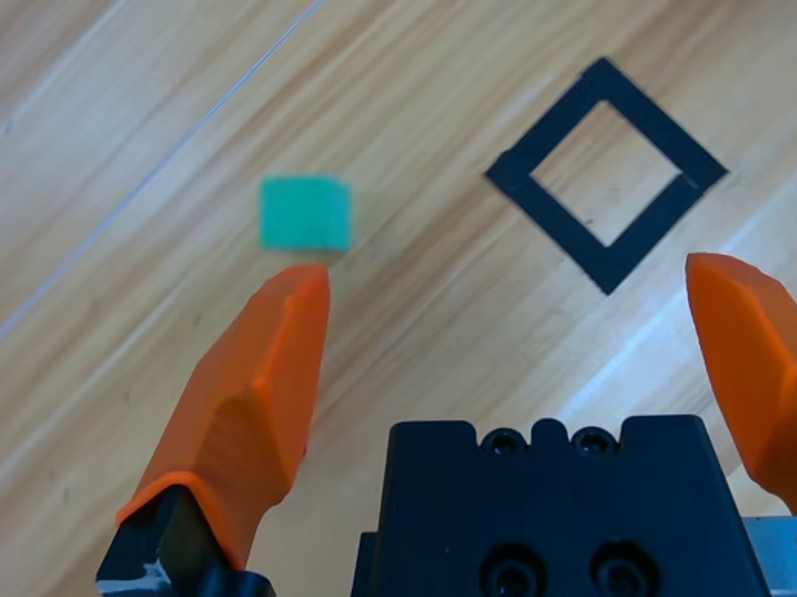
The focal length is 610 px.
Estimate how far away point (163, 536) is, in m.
0.07
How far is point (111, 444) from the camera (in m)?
0.38
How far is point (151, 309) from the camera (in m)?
0.38
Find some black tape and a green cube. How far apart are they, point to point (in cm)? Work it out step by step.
Black tape: at (604, 82), depth ≈ 36.1 cm
Green cube: at (304, 207), depth ≈ 33.2 cm
Offset across the image ≈ 18.7 cm
Depth offset = 36.1 - 33.2 = 2.9 cm
Straight-line distance = √(offset across the image² + depth offset²) = √(18.7² + 2.9²) = 18.9 cm
